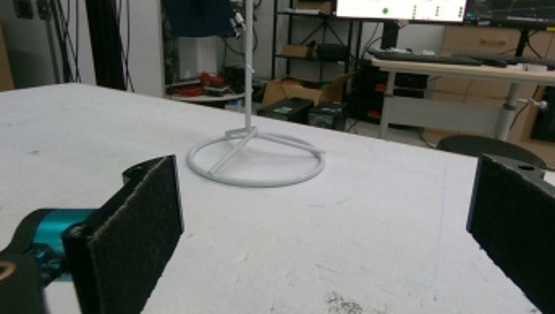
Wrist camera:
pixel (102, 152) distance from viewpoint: 36 centimeters
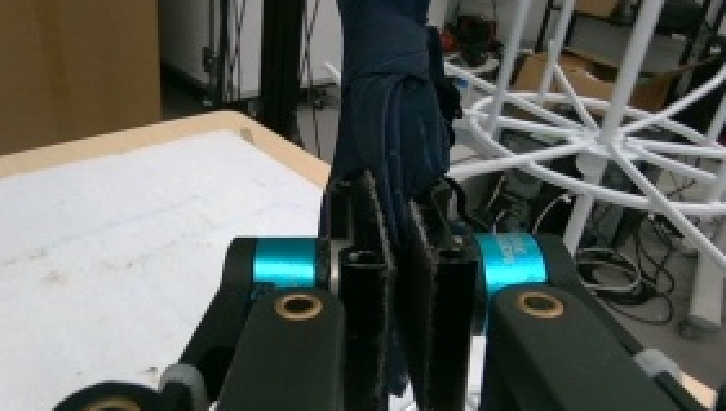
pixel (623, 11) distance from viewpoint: 277 centimeters
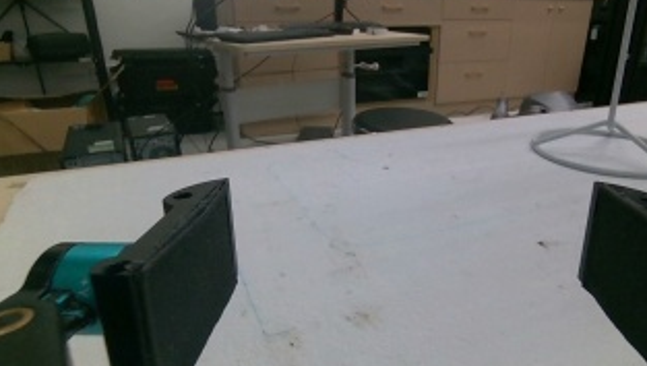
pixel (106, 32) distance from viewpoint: 287 centimeters
